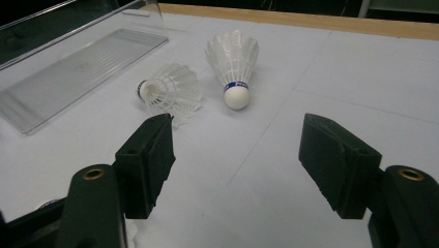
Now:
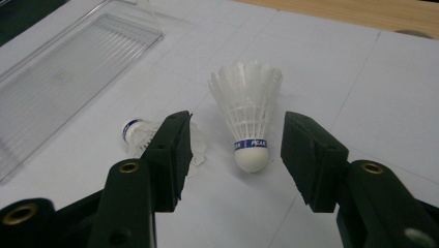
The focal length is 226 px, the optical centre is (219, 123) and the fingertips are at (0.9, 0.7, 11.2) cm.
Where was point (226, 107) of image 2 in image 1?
[218, 64]
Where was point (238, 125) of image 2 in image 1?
[226, 73]
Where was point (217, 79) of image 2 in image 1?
[212, 45]
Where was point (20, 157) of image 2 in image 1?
[45, 117]
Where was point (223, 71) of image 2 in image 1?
[216, 38]
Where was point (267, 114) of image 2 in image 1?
[248, 68]
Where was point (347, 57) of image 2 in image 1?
[308, 45]
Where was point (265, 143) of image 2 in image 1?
[247, 85]
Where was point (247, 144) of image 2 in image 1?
[233, 84]
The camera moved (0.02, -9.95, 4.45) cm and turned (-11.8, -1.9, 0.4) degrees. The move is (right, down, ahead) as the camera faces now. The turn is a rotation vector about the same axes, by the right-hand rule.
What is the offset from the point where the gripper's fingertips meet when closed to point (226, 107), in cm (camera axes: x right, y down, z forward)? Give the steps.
Match in image 1: (218, 64)
Lens distortion: small
Without the rotation = (218, 64) rotated by (11.8, 1.9, -0.4) degrees = (225, 11)
Shift in y = 11 - 107 = -96 px
Pixels from centre = 11 - 123 = -112 px
Depth = (focal length * move down - pixels from centre * move ahead) / shift = (226 * (-9.95) - (-112) * 4.45) / (-96) = (-2248.7 - (-498.4)) / (-96) = -1750.3 / (-96) = 18.2 cm
Right of the camera = (x - centre x) * depth / focal length = (226 - 219) * 18.2 / 226 = 0.6 cm
Down from the camera = (y - centre y) * depth / focal length = (107 - 123) * 18.2 / 226 = -1.3 cm
From the fingertips = (right, down, depth) - fingertips = (0.6, -1.3, 18.2) - (0.9, 0.7, 11.2) = (-0.3, -2.0, 7.0) cm
Between the fingers? no
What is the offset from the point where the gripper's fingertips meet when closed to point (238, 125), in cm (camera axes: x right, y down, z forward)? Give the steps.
Match in image 1: (226, 73)
Lens distortion: small
Without the rotation = (226, 73) rotated by (11.8, 1.9, -0.4) degrees = (234, 21)
Shift in y = 21 - 125 = -104 px
Pixels from centre = 21 - 123 = -102 px
Depth = (focal length * move down - pixels from centre * move ahead) / shift = (226 * (-9.95) - (-102) * 4.45) / (-104) = (-2248.7 - (-453.9)) / (-104) = -1794.8 / (-104) = 17.3 cm
Right of the camera = (x - centre x) * depth / focal length = (238 - 219) * 17.3 / 226 = 1.5 cm
Down from the camera = (y - centre y) * depth / focal length = (125 - 123) * 17.3 / 226 = 0.2 cm
From the fingertips = (right, down, depth) - fingertips = (1.5, 0.2, 17.3) - (0.9, 0.7, 11.2) = (0.6, -0.5, 6.1) cm
Between the fingers? no
